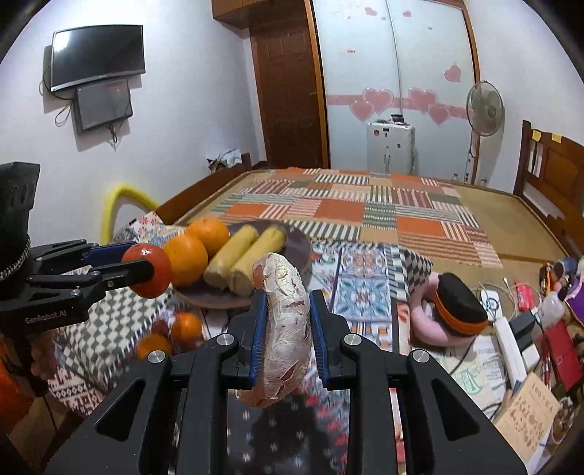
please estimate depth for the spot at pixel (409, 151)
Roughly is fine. approx. 1.4 meters
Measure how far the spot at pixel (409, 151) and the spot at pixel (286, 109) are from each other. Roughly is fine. approx. 1.7 meters
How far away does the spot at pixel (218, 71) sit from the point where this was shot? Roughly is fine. approx. 1.8 meters
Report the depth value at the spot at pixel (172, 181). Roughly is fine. approx. 1.6 meters
